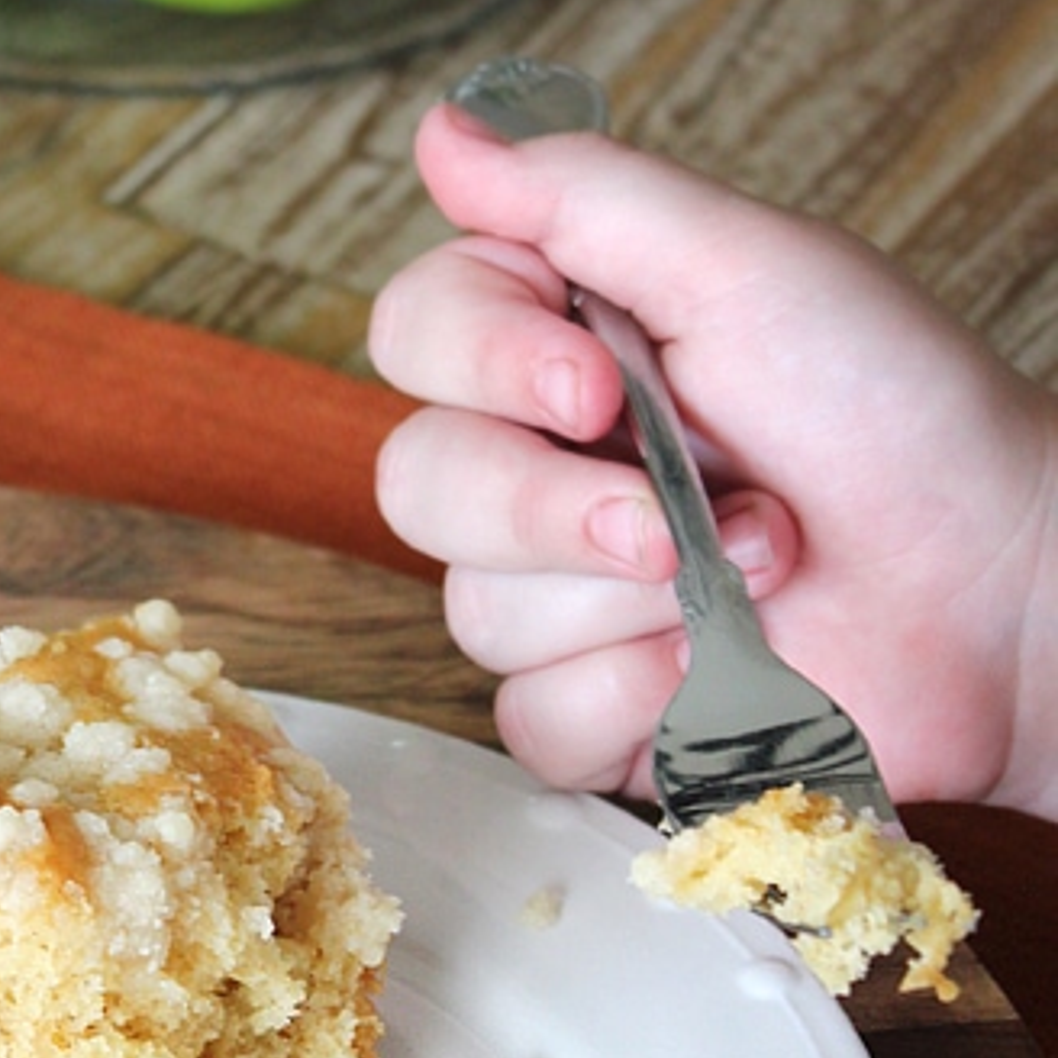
What is the distance between the camera and the yellow cake crumb at pixel (11, 943)?
=> 43.9 centimetres
What's the distance from my viewpoint to the metal fork at pixel (720, 620)?
=> 47.0 centimetres
Is the spot at (795, 717) nearer the camera than the spot at (175, 259), or is it the reverse?
=> the spot at (795, 717)
How far from the camera would you say the spot at (972, 272) is?
=> 67.9 centimetres
Let me check the distance from the yellow cake crumb at pixel (11, 943) to the metal fork at pixel (720, 620).
=> 9.2 centimetres
Estimate how far from the lens the spot at (801, 601) is.
=> 52.1 centimetres
